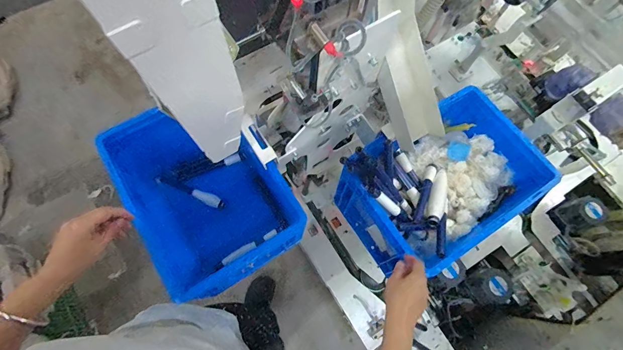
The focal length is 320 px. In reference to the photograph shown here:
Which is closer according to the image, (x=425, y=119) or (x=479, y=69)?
(x=425, y=119)

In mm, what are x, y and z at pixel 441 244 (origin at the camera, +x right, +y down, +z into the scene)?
(277, 148, 692)

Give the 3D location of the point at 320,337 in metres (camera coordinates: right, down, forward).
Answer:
(0.037, 0.649, 1.292)

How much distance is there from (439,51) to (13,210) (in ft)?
6.360

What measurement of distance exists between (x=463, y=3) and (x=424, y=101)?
38.40 inches

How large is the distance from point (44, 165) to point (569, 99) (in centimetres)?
210.0

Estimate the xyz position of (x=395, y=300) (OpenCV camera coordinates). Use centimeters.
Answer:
(12.8, 19.3, 49.6)

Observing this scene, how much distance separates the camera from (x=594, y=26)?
119.3 cm

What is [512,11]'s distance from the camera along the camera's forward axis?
1.407 m

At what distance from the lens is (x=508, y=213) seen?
686 millimetres

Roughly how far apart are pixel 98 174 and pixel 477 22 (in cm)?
197.3

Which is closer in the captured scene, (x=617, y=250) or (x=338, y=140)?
(x=338, y=140)

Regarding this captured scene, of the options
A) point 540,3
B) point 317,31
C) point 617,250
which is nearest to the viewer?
point 317,31

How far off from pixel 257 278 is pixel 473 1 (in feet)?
4.856

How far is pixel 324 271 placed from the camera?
1.207 metres

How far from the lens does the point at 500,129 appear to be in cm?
80.0

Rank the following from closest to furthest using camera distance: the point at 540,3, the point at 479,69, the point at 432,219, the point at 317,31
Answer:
the point at 317,31 < the point at 432,219 < the point at 540,3 < the point at 479,69

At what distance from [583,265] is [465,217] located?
90.7 centimetres

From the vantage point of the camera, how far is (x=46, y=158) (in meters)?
1.604

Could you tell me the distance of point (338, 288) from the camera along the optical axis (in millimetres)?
1181

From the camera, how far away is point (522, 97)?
920mm

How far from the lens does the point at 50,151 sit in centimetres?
161.9

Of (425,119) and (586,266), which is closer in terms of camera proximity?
(425,119)
